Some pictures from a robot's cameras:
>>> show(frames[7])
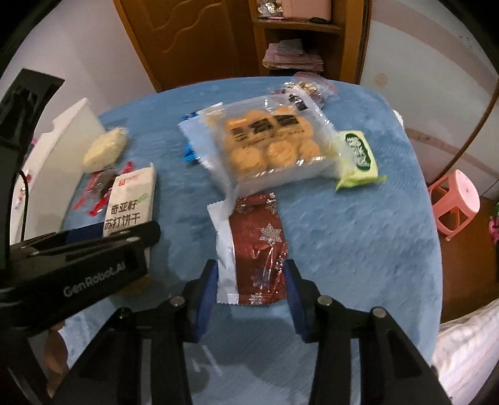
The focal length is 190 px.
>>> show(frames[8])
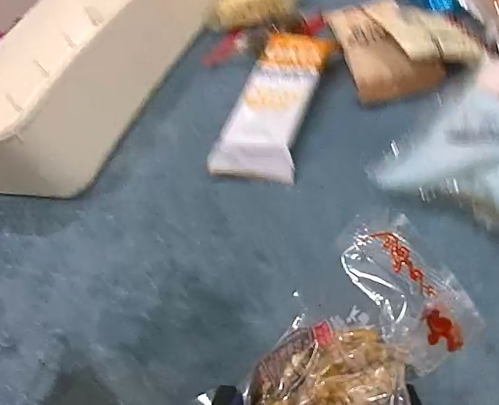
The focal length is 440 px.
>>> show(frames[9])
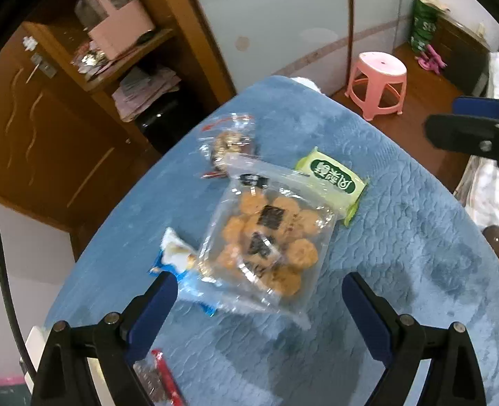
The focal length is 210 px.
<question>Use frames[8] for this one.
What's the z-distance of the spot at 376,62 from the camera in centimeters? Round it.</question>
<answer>28 cm</answer>
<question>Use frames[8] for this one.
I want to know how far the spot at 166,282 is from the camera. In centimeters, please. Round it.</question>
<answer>24 cm</answer>
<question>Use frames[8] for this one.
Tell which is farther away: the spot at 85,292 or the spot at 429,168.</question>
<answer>the spot at 85,292</answer>
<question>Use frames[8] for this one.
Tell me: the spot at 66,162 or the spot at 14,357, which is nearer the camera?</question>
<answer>the spot at 14,357</answer>
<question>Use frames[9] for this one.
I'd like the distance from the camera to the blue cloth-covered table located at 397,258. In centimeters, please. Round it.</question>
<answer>15 cm</answer>
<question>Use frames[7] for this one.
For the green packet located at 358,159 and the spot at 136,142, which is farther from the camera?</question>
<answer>the spot at 136,142</answer>
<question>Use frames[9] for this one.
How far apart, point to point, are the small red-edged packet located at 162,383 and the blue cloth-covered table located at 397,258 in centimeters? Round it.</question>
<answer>27 cm</answer>
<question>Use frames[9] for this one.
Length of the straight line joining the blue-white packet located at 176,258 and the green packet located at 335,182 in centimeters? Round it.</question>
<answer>16 cm</answer>
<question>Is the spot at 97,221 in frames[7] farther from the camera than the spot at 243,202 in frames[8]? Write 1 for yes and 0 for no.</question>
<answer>0</answer>
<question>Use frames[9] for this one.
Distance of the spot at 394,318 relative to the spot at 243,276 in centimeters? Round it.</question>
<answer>10 cm</answer>
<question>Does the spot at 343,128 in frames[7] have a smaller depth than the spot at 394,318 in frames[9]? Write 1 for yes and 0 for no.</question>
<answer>0</answer>
